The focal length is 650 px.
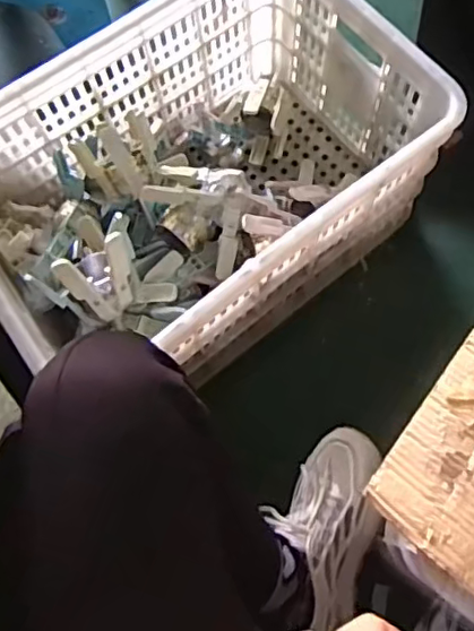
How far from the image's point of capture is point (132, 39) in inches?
29.13

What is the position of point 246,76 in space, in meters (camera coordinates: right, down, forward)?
(0.014, -0.382, 0.970)

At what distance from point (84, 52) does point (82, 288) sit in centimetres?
27.8

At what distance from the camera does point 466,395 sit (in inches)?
23.41

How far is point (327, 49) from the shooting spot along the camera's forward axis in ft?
2.725

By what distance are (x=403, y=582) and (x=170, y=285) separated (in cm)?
44.5

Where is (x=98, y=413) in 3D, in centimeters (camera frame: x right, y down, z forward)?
(-9.7, 6.3, 47.9)

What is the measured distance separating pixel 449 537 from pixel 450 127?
1.297ft

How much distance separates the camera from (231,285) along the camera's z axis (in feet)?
2.087

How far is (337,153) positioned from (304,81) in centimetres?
12.2

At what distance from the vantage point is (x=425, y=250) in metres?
0.934

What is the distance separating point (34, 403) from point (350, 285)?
22.09 inches

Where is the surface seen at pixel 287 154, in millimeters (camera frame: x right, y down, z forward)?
(79, -254, 968)

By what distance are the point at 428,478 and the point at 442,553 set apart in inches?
2.16

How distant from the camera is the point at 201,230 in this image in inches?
31.23

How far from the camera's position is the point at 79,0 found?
0.937 m

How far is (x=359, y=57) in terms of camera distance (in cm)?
78.1

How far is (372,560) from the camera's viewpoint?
838mm
